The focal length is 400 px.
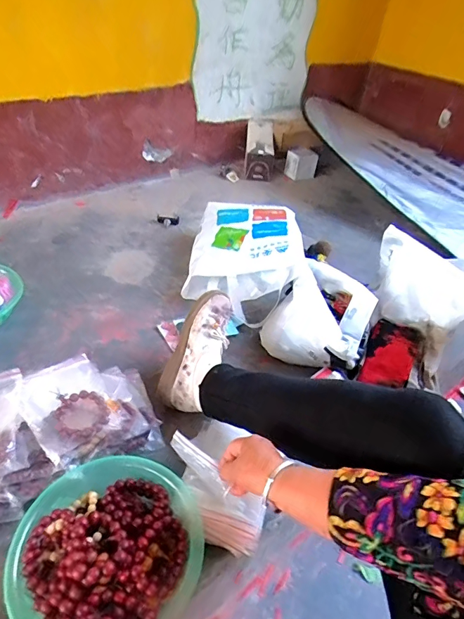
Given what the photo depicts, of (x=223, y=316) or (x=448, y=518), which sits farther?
(x=223, y=316)

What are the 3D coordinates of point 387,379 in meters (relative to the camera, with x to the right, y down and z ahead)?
(0.318, 0.144, 0.826)

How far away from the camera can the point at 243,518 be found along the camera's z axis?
0.605m

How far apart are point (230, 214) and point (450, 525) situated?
0.918 metres

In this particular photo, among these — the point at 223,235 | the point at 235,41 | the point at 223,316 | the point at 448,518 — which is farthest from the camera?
the point at 235,41

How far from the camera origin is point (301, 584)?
0.726m

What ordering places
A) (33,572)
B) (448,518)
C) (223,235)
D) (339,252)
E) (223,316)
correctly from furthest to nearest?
(339,252) > (223,235) > (223,316) > (33,572) > (448,518)

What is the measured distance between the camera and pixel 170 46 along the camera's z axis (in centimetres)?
143.8

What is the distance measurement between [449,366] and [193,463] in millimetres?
770

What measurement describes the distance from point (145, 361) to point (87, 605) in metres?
0.452

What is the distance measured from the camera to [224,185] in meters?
1.669

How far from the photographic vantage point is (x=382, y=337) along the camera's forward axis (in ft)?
2.880

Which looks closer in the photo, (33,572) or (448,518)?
(448,518)

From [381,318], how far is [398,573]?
66.3 cm

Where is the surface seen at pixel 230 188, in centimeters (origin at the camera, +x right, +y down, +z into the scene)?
(-0.7, -50.1, 167.0)

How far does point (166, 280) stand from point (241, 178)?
81.4 cm

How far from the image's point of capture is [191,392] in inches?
28.63

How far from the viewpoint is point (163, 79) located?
4.969 feet

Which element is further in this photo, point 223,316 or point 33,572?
point 223,316

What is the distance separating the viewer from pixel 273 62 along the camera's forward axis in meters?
1.727

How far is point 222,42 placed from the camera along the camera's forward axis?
1.554 meters

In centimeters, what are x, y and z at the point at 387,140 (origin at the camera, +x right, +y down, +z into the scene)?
(65.8, -71.4, 170.0)

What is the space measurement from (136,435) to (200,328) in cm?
21.9
